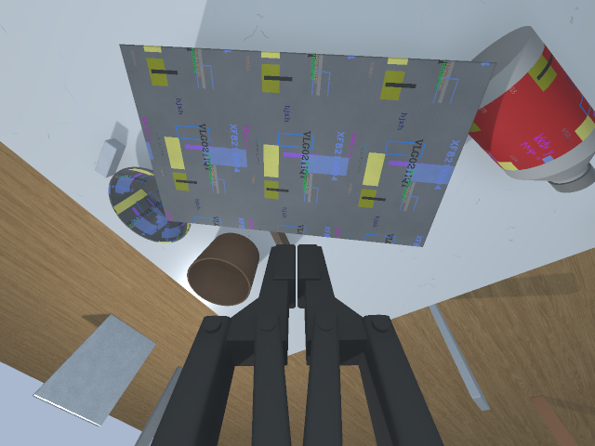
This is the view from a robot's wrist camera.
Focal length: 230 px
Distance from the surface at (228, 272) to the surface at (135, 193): 6.9 inches
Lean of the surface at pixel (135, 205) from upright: 40 deg
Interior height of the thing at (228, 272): 2.3 inches
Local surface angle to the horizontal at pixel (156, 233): 56 deg
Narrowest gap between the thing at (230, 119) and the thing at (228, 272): 2.7 inches
